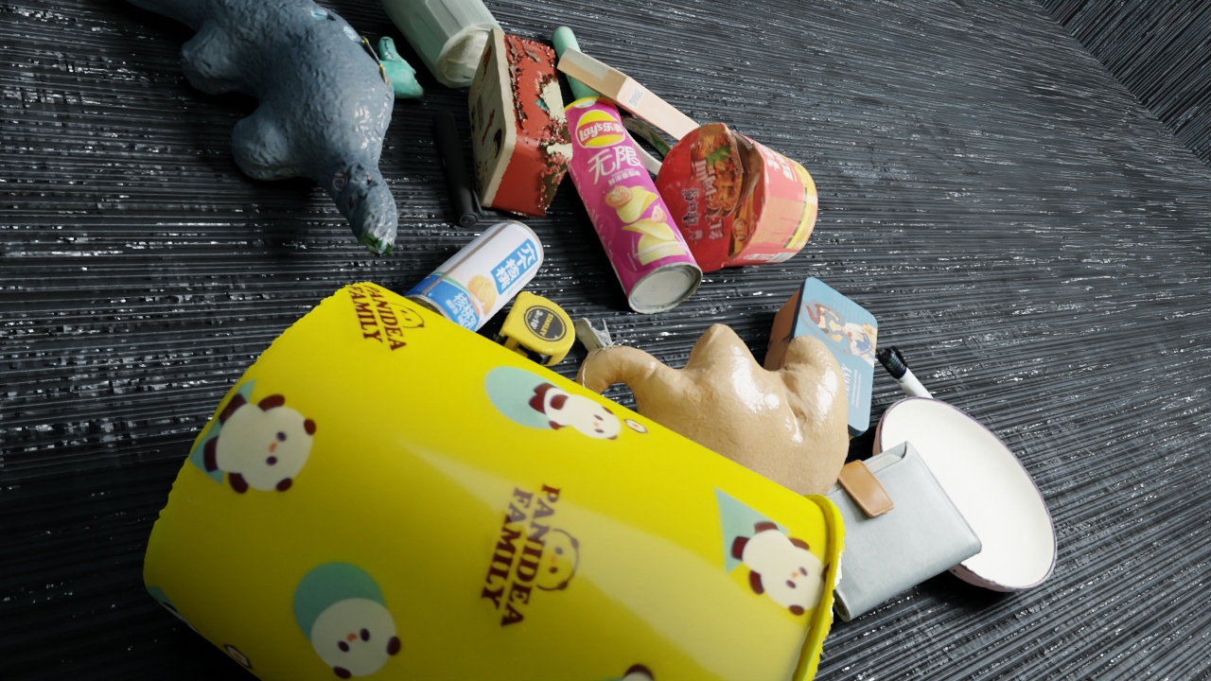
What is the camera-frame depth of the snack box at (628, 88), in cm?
88.8
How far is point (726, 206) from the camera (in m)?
0.784
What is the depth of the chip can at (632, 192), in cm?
79.7
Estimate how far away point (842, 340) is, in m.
0.755
